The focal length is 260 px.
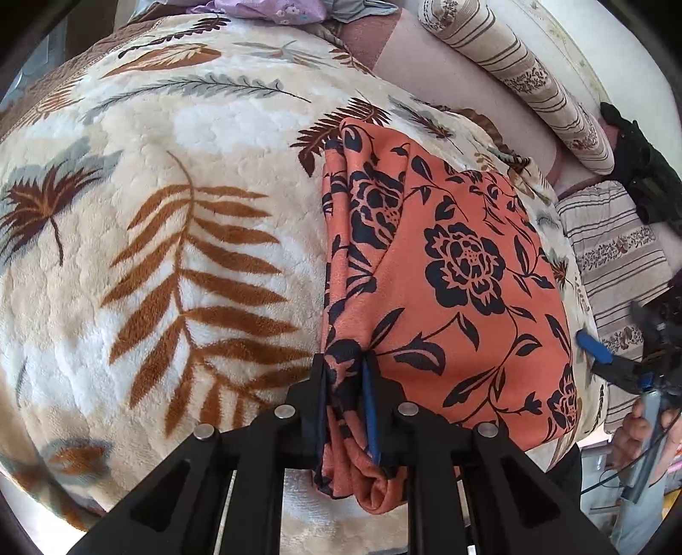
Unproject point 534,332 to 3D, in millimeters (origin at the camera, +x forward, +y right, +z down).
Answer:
(159, 149, 30)

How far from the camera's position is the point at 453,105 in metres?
0.453

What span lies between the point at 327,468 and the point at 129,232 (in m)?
0.153

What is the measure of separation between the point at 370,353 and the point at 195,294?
0.269 feet

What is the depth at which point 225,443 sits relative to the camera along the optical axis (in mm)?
63

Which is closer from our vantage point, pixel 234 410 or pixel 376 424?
pixel 376 424

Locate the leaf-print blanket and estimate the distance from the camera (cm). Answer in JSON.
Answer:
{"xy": [179, 239], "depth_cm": 11.0}

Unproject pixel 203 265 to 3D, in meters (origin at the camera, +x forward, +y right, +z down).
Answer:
(0.113, -0.065, -0.013)

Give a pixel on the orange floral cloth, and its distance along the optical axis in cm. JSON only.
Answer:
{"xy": [460, 272], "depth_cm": 14.4}

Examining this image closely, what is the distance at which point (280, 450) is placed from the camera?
6.4 cm

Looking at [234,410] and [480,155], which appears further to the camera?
[480,155]

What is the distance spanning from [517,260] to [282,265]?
18.7 centimetres

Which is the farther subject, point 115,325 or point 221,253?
point 221,253

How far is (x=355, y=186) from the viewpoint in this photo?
0.140 metres

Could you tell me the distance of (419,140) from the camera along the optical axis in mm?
299

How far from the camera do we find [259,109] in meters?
0.192

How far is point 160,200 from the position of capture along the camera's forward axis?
11.2 cm

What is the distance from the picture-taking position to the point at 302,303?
13.8 centimetres

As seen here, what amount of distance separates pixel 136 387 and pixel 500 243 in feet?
0.822
